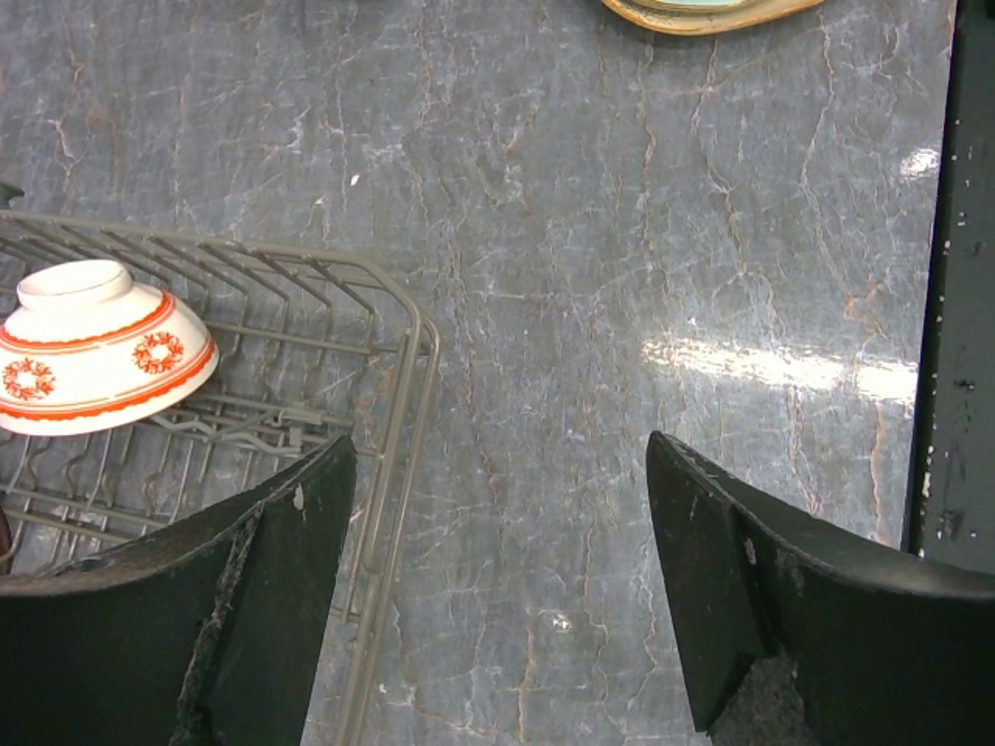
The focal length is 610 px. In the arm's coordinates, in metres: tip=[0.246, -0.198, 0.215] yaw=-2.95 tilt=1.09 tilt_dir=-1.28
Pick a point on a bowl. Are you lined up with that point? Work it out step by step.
Bowl: at (101, 350)
Going straight down, the gripper lands at: (572, 478)
Error right in the image ≈ -0.219 m
Error up in the image ≈ 0.061 m
Image right, in the arm's axes = (cos(yaw), sin(yaw)) = (cos(-2.95), sin(-2.95)) = (-0.982, -0.190)
Image up, in the arm's axes = (-sin(yaw), cos(yaw)) = (0.190, -0.982)
Move = error right × image right + error up × image up = -0.219 × (-0.982, -0.190) + 0.061 × (0.190, -0.982) = (0.227, -0.018) m
Target = tip + move = (0.246, -0.198) + (0.227, -0.018) = (0.473, -0.216) m
Distance to move = √(0.227² + (-0.018)²) = 0.228 m
Lined up (within 0.02 m)? 0.228 ≥ 0.02, so no
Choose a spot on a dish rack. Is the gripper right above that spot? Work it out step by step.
Dish rack: at (330, 350)
Going straight down, the gripper lands at: (572, 478)
Error right in the image ≈ -0.148 m
Error up in the image ≈ 0.080 m
Image right, in the arm's axes = (cos(yaw), sin(yaw)) = (cos(-2.95), sin(-2.95)) = (-0.982, -0.190)
Image up, in the arm's axes = (-sin(yaw), cos(yaw)) = (0.190, -0.982)
Move = error right × image right + error up × image up = -0.148 × (-0.982, -0.190) + 0.080 × (0.190, -0.982) = (0.161, -0.050) m
Target = tip + move = (0.246, -0.198) + (0.161, -0.050) = (0.407, -0.248) m
Distance to move = √(0.161² + (-0.050)²) = 0.169 m
Lined up (within 0.02 m)? 0.169 ≥ 0.02, so no
